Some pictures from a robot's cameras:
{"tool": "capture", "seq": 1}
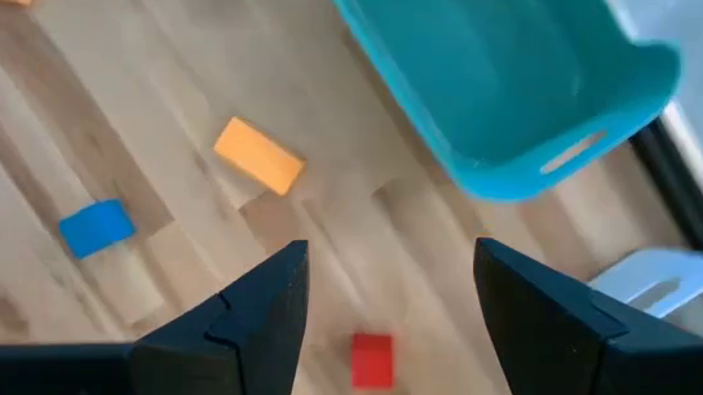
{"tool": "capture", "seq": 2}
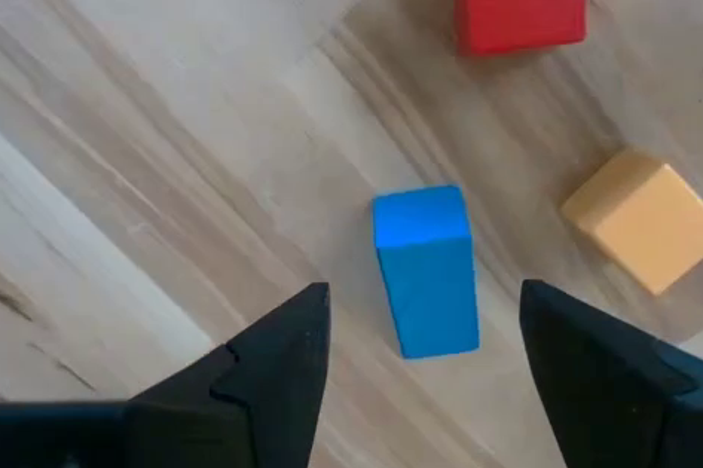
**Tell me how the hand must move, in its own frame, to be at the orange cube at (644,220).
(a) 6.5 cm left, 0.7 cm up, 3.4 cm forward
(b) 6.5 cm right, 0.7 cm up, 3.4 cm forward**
(b) 6.5 cm right, 0.7 cm up, 3.4 cm forward

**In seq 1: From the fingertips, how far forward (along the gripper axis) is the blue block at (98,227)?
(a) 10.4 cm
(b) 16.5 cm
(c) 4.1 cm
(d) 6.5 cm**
(b) 16.5 cm

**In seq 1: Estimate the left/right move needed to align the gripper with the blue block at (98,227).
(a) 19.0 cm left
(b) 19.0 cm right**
(a) 19.0 cm left

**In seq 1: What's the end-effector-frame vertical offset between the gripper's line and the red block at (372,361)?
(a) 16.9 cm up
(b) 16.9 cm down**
(b) 16.9 cm down

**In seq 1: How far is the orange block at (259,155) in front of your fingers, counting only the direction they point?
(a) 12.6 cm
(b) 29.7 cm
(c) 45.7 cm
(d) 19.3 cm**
(d) 19.3 cm

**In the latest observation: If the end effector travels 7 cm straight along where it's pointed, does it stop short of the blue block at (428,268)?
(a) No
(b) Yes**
(a) No

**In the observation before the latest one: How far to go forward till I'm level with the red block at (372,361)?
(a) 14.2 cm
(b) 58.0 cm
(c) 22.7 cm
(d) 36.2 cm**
(a) 14.2 cm

